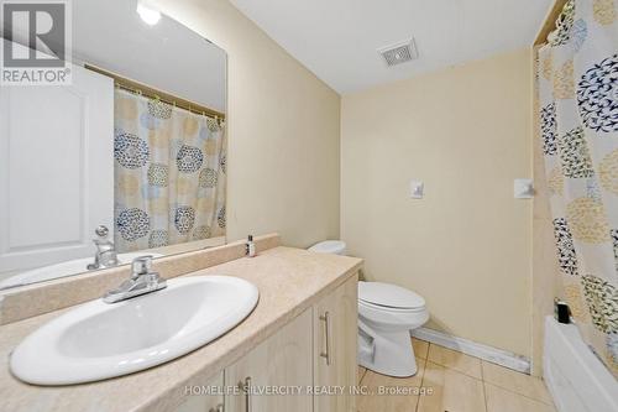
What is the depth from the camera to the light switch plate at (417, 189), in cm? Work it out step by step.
Edge pixels: (417, 181), (417, 199)
Physical span across the view: about 14.0 cm
Span in pixels = 199 - 181 = 18 px
Focal length: about 240 px
Depth = focal length * physical span / span in pixels = 240 * 14.0 / 18 = 186.7 cm
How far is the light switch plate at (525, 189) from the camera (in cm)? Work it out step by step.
Edge pixels: (513, 188), (534, 188)
Physical span across the view: about 12.8 cm
Span in pixels = 534 - 513 = 21 px
Depth = focal length * physical span / span in pixels = 240 * 12.8 / 21 = 146.3 cm
